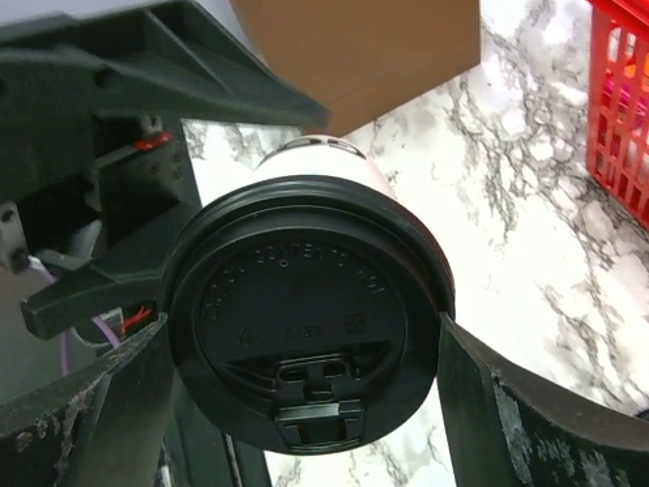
As for the point at x=197, y=178 and the point at x=513, y=337, the farther away is the point at x=197, y=178.
As for the point at x=144, y=408 and the point at x=359, y=162, the farther away is the point at x=359, y=162.
As for the point at x=188, y=189 and the point at x=210, y=268, the farther away is the point at x=188, y=189.
The point at x=614, y=166 appears at a camera distance of seventeen inches.
Between the point at x=513, y=337 and the point at x=197, y=178, the distance is sixteen inches.
